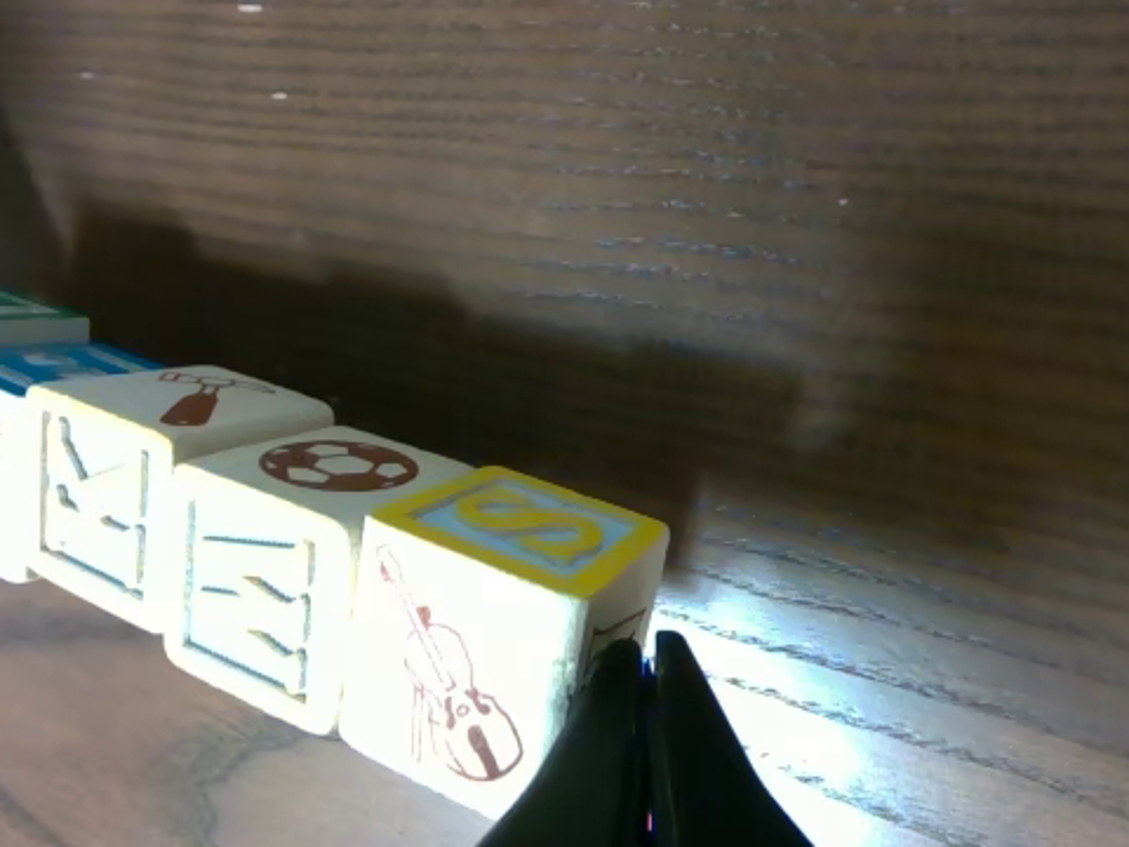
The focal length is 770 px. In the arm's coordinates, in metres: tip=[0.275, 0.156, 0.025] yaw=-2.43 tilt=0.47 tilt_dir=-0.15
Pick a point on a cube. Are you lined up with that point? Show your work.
Cube: pixel (509, 568)
Spot straight below the gripper: (692, 612)
Offset right in the picture ≈ -0.008 m
Offset up in the picture ≈ 0.020 m
Picture right, in the arm's axes = (cos(yaw), sin(yaw)) = (cos(-2.43), sin(-2.43)) = (-0.757, -0.653)
Picture up, in the arm's axes = (-sin(yaw), cos(yaw)) = (0.653, -0.757)
Move = offset right · picture right + offset up · picture up = -0.008 · (-0.757, -0.653) + 0.020 · (0.653, -0.757) = (0.019, -0.010) m
Target = tip + move = (0.275, 0.156) + (0.019, -0.010) = (0.294, 0.146) m
Length of the move = √(0.019² + (-0.010)²) = 0.021 m
Lined up (within 0.02 m)? 0.021 ≥ 0.02, so no
